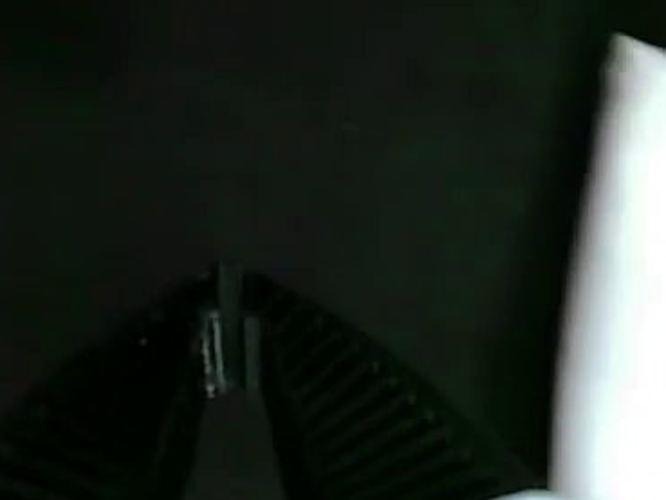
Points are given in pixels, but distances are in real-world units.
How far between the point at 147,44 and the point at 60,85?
0.02m

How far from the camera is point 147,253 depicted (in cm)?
15.1

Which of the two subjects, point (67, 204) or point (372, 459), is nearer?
point (372, 459)

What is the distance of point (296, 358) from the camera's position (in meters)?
0.11

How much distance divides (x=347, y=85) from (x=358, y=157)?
1.3 centimetres

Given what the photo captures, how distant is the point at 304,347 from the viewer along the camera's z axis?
4.31 inches

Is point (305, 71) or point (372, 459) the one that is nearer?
point (372, 459)

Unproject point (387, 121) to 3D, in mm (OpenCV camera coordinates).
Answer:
(9, -22, 142)

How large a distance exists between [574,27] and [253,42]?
0.05 m

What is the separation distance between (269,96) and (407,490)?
0.07m

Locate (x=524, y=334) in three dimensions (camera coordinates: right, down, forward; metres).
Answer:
(0.036, 0.016, 0.160)

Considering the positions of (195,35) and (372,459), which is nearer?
(372,459)

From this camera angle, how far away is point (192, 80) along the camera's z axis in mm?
137

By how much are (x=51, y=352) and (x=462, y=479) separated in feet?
0.32

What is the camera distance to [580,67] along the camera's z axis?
0.452 ft

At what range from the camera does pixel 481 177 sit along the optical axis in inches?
5.75

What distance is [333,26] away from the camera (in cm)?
13.4

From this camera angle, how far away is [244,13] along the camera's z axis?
13.3cm

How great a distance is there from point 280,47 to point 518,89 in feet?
0.14

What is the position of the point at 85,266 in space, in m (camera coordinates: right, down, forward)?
(-0.046, 0.003, 0.152)

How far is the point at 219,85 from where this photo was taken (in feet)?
0.45
